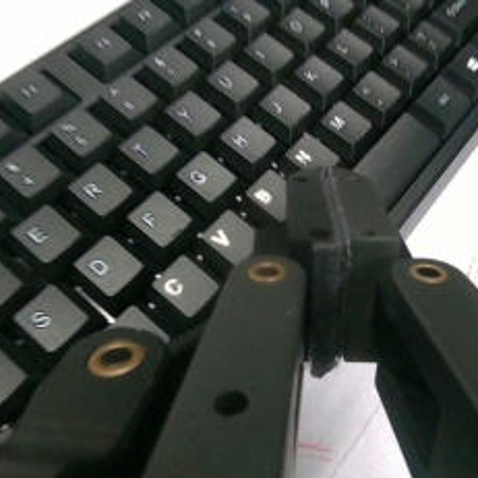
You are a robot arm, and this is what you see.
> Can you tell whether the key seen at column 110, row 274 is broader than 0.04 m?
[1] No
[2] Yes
[1]
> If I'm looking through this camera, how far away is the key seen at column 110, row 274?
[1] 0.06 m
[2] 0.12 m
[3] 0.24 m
[2]
